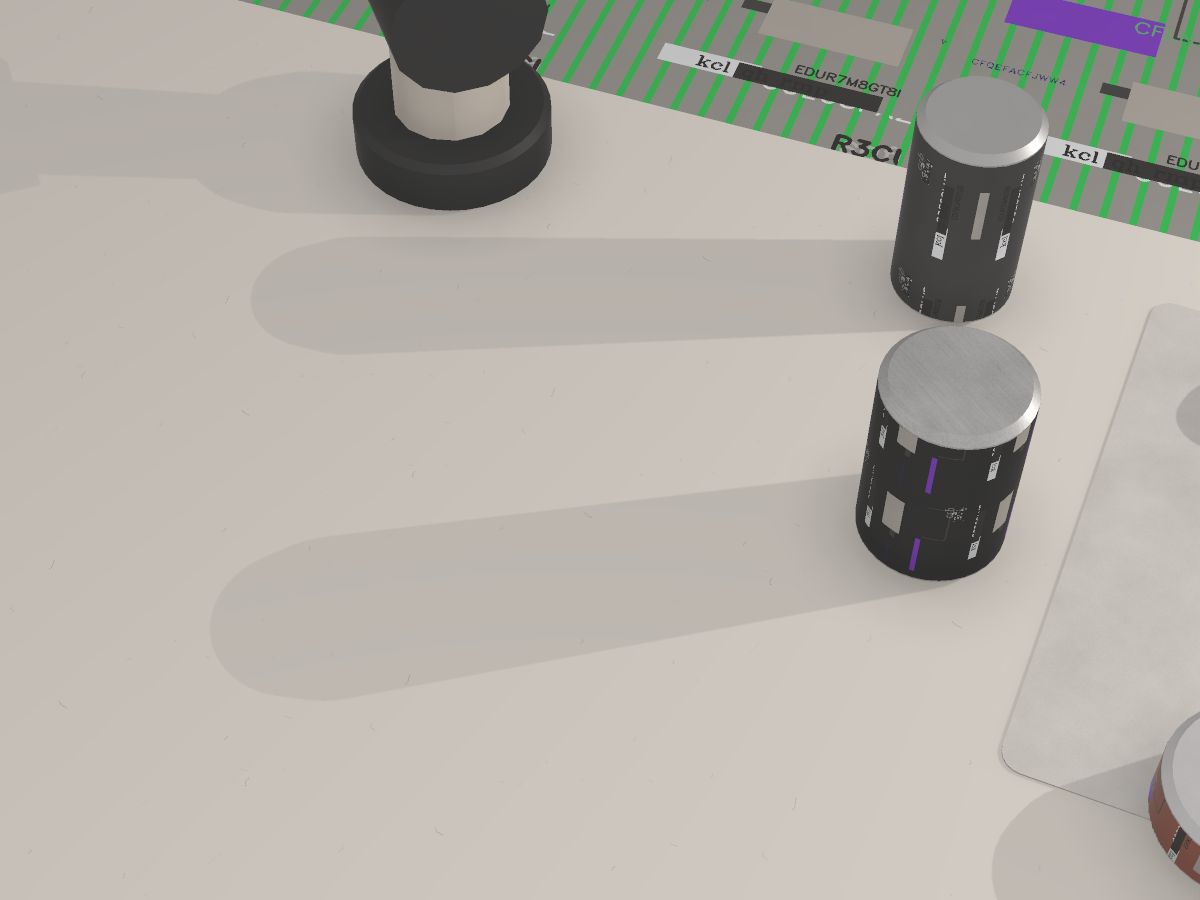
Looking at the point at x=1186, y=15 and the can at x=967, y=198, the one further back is the point at x=1186, y=15.
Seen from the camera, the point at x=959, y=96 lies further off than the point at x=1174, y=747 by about 13.7 centimeters.
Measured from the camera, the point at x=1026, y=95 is 104.4 centimeters away.
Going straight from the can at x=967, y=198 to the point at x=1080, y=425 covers 13.4 centimeters.
